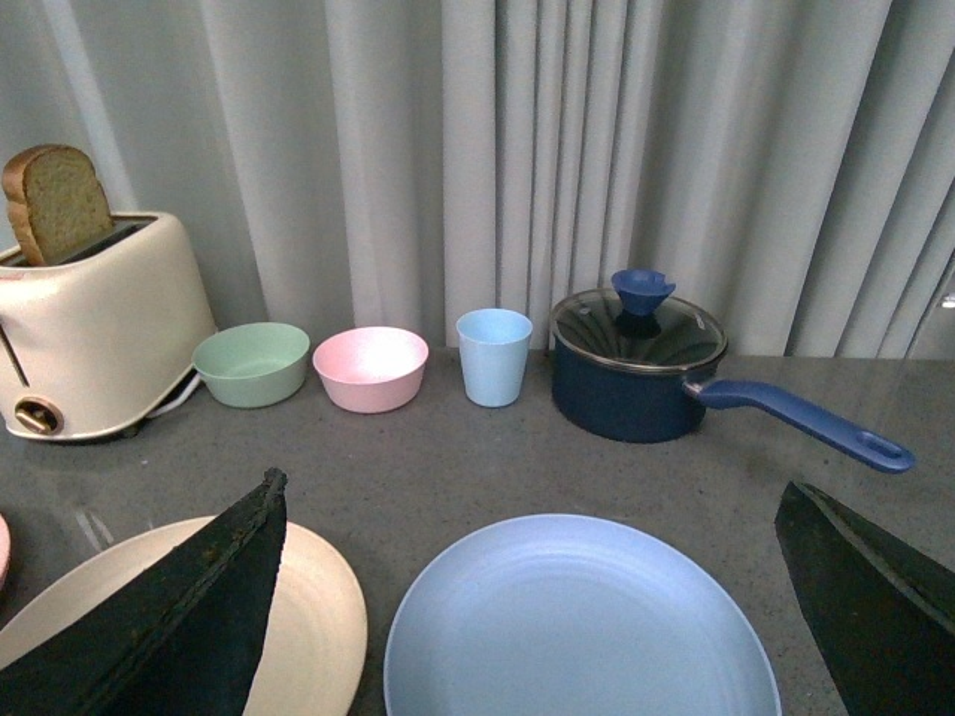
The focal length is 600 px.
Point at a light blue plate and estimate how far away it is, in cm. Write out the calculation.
Location: (582, 628)
Edges: (396, 614), (743, 614)
Size in pixels = 743 − 396 = 347 px
True size ≈ 21.5 cm
Distance from the camera = focal length × true size ÷ size in pixels = 600 × 21.5 ÷ 347 = 37.2 cm
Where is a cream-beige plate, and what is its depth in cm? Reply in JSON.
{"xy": [306, 628], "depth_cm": 37.6}
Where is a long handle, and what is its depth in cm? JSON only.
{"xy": [806, 425], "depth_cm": 44.3}
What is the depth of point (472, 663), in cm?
36.1
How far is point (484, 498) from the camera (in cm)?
49.8
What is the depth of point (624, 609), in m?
0.398
